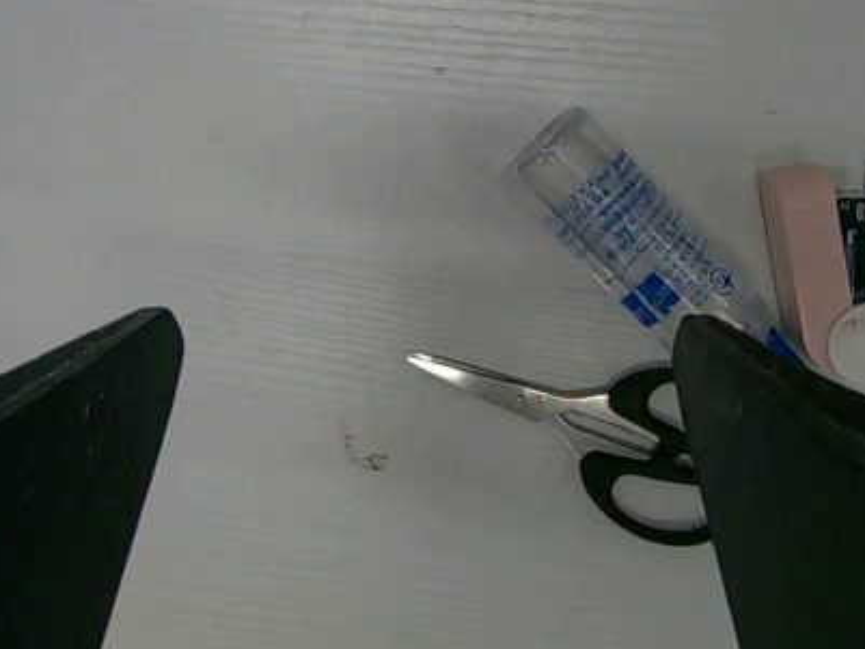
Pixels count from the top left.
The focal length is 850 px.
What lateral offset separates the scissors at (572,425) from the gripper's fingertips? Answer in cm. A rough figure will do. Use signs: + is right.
4
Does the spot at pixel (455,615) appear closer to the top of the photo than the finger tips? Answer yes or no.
No
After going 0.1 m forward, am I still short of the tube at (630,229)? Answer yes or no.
No
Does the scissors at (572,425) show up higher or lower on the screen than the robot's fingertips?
Lower
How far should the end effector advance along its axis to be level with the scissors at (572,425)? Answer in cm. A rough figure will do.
4
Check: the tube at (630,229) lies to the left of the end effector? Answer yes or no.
No
